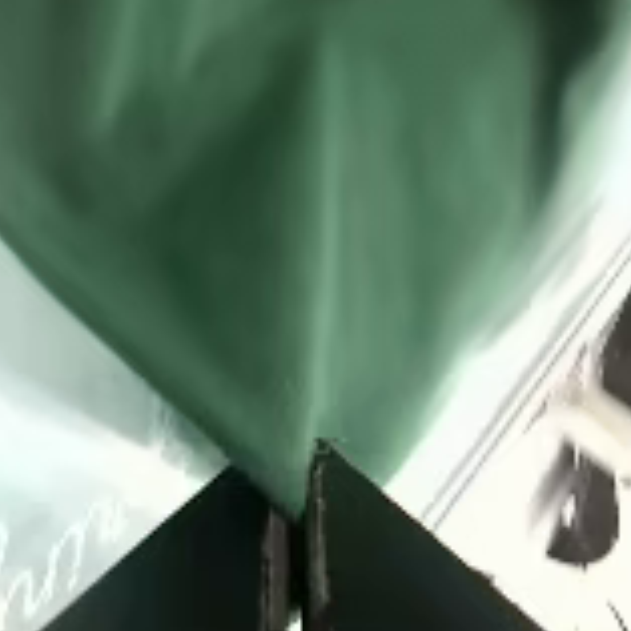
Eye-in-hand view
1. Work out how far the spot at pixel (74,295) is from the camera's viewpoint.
253 mm, roughly.
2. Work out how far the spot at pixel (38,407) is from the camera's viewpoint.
254 mm, roughly.
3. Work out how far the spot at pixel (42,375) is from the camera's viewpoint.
252 mm, roughly.
